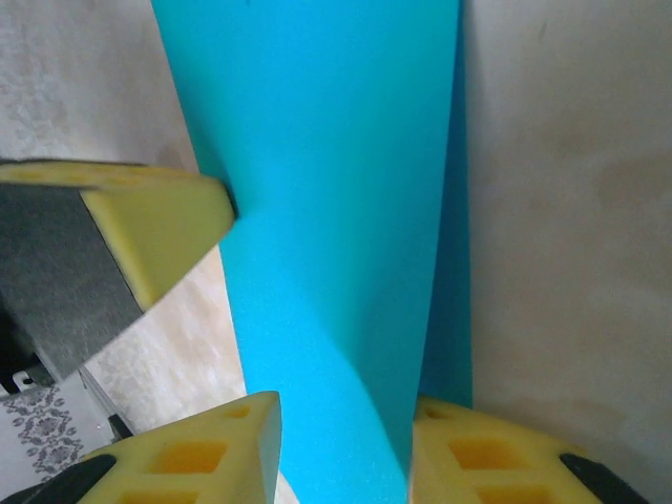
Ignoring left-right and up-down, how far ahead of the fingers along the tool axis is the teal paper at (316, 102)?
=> 0.026 m or so.
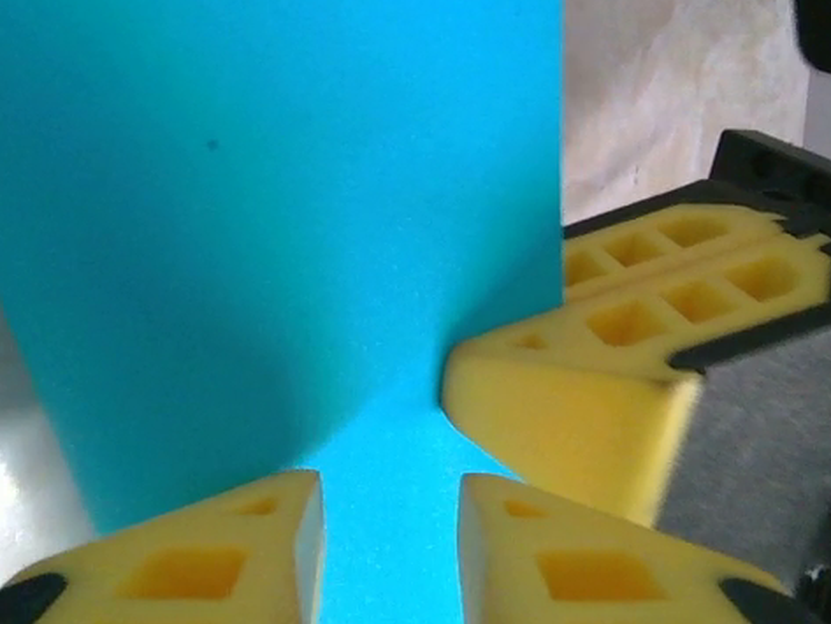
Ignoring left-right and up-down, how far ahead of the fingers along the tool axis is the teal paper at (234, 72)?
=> 0.017 m or so.
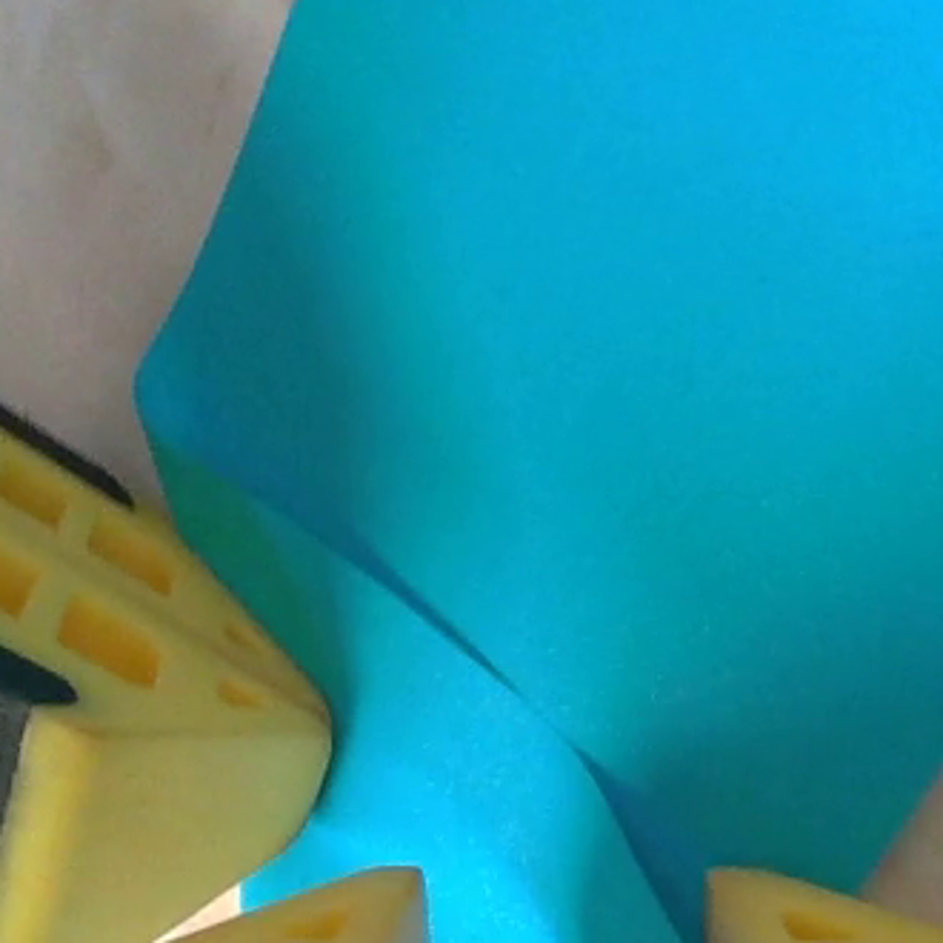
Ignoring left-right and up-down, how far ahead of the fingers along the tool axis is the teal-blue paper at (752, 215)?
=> 0.026 m or so.
